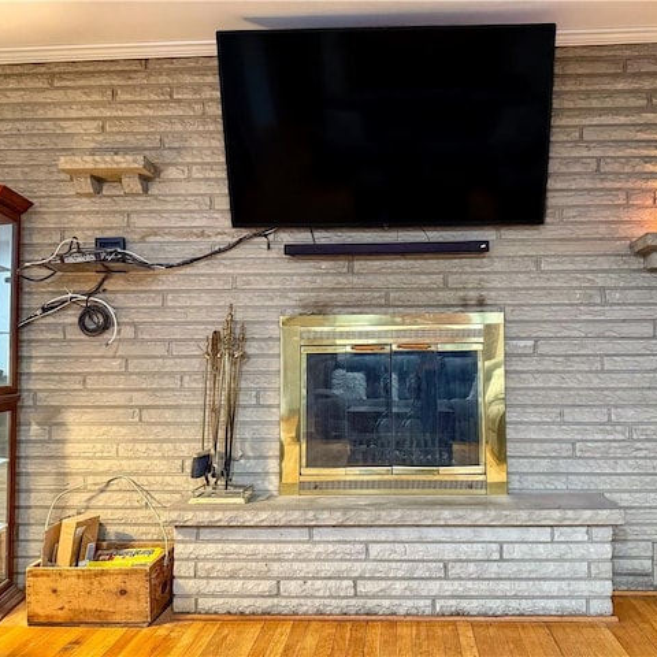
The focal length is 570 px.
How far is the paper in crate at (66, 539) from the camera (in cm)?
240.6
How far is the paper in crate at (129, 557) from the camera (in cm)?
247.1
